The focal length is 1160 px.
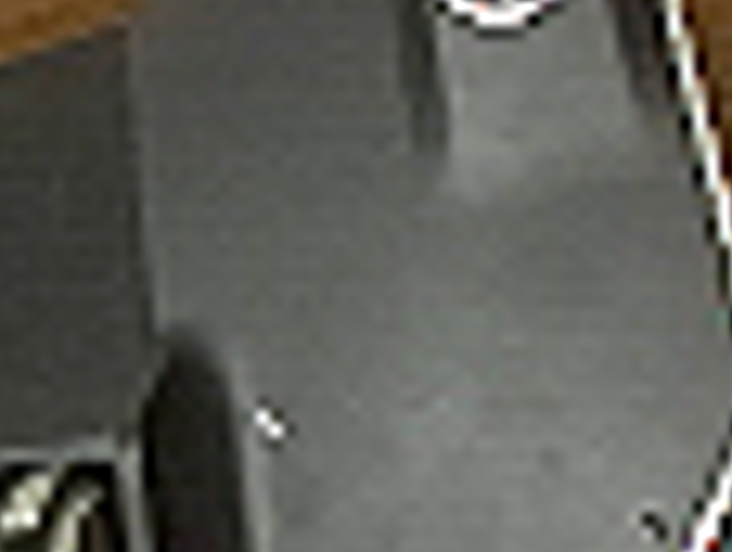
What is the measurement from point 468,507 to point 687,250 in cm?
12.3

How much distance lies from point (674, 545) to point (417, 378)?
10.6cm

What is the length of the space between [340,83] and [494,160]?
7.4 cm

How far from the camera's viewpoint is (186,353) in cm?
48.6

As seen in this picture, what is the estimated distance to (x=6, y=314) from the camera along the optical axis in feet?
1.836

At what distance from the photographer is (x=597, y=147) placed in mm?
475

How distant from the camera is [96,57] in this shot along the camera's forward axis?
59.5 centimetres

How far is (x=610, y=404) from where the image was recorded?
0.451m

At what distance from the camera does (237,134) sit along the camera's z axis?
509mm

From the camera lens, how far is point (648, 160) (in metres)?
0.470

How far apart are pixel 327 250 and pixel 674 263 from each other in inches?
5.07

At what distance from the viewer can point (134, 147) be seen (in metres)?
0.521

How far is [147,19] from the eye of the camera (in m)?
0.534

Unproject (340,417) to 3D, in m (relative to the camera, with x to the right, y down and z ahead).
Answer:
(-0.011, 0.056, 0.467)

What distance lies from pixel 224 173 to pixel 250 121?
25 millimetres

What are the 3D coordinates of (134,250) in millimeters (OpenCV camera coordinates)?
(-110, -13, 543)

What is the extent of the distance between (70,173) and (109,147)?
2.5cm

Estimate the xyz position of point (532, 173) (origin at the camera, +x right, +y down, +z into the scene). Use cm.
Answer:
(6.2, -4.0, 47.7)
